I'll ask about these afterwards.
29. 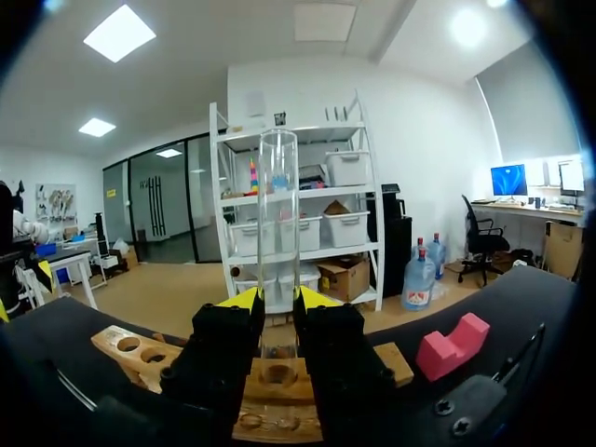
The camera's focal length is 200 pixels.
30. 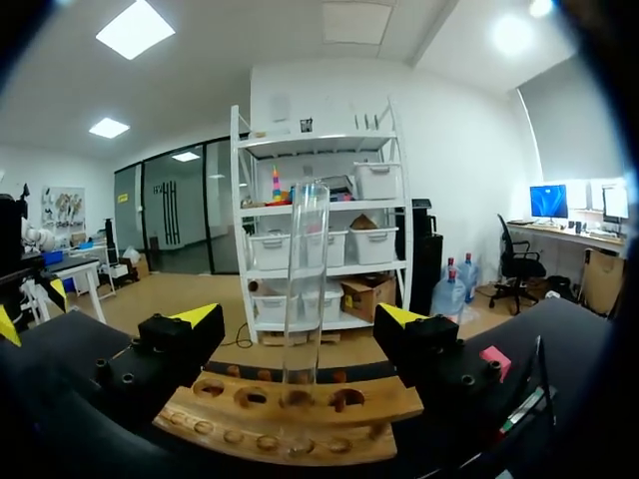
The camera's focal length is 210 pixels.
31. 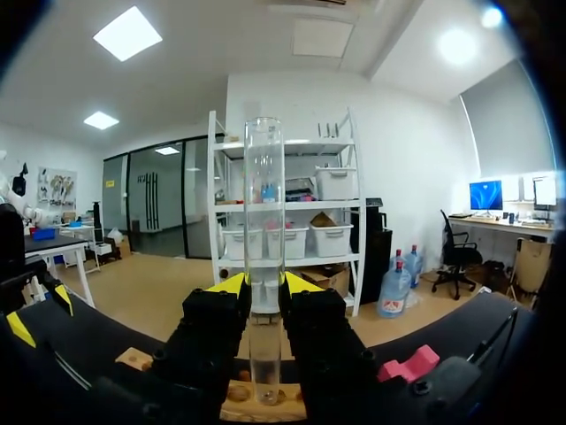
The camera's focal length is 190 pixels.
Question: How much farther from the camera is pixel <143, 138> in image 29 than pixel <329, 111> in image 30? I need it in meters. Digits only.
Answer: 1.38

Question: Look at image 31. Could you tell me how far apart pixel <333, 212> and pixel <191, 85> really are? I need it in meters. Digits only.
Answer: 2.43

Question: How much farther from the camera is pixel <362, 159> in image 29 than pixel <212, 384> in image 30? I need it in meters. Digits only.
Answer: 1.11

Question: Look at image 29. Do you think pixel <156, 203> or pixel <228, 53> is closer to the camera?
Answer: pixel <228, 53>

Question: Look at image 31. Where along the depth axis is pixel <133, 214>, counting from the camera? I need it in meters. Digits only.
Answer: 3.27

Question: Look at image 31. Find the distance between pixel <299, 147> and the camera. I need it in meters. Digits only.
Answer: 1.49

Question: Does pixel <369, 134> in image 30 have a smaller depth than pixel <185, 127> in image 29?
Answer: Yes.

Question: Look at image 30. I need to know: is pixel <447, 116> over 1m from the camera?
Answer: Yes.

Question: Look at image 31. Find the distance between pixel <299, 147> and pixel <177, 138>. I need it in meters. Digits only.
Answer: 2.77

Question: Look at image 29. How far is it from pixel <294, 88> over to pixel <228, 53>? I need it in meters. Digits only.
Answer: 0.85

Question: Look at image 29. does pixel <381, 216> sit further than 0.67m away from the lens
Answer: Yes.

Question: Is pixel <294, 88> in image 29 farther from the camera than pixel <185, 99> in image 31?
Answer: No.

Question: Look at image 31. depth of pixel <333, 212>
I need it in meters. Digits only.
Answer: 1.77

